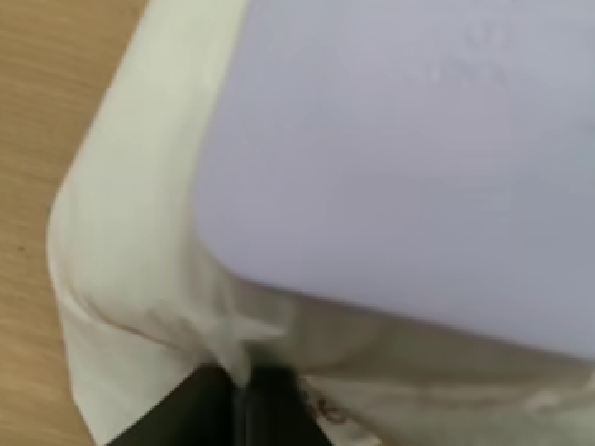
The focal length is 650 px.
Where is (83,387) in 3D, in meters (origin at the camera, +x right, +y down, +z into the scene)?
(-0.049, 0.038, 0.145)

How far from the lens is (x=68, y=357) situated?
148 millimetres

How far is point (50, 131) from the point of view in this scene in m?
0.17

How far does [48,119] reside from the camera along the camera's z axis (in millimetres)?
175

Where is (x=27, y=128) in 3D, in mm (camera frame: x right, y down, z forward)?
(-72, -25, 174)

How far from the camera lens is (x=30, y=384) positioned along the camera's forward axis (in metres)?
0.15

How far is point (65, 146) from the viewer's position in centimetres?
17.2

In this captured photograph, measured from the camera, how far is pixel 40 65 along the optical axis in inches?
7.18

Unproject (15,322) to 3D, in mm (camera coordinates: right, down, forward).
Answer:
(-67, 24, 152)

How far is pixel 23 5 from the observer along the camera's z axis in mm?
191

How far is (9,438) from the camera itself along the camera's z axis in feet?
0.46

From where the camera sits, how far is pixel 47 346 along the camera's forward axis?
0.15 m
